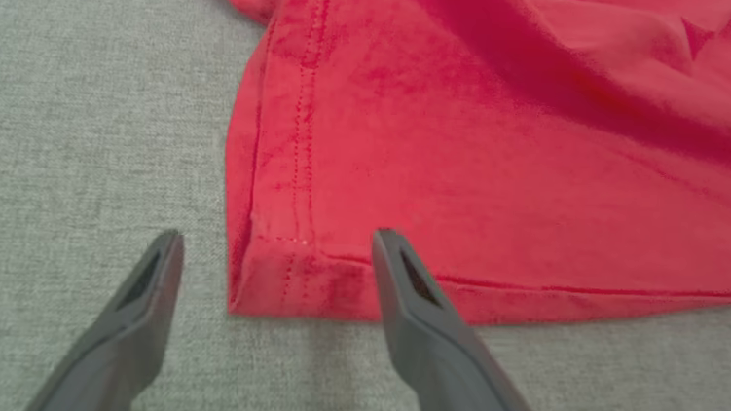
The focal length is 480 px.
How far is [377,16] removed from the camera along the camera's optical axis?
7.22 inches

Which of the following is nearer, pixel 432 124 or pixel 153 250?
pixel 153 250

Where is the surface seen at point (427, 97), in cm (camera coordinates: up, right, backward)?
(4.1, 2.3, -18.7)

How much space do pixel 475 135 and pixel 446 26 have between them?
1.89 inches

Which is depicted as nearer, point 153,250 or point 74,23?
point 153,250

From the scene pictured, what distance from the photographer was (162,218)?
0.408 feet

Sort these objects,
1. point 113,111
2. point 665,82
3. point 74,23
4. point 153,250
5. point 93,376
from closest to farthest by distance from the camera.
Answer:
point 93,376
point 153,250
point 113,111
point 74,23
point 665,82

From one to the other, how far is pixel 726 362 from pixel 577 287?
0.052m

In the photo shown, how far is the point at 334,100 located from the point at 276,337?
0.087 metres

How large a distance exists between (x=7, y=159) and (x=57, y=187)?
19 mm

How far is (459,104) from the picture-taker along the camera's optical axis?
192 mm

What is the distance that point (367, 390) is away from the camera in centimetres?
11.7

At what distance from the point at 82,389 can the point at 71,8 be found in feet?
0.561

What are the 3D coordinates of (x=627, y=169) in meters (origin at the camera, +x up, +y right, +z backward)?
(0.013, 0.099, -0.201)

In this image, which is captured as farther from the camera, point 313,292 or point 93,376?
point 313,292

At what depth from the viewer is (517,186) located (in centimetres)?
17.6

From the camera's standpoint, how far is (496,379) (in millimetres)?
72

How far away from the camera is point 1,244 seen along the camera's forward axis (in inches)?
4.12

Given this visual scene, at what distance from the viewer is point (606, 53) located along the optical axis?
0.203m

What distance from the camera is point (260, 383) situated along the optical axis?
108mm

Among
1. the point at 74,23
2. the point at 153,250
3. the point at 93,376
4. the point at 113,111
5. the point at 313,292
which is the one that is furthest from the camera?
the point at 74,23

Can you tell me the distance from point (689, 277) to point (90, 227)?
190 millimetres

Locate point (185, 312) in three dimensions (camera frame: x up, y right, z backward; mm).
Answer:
(-27, -45, -112)
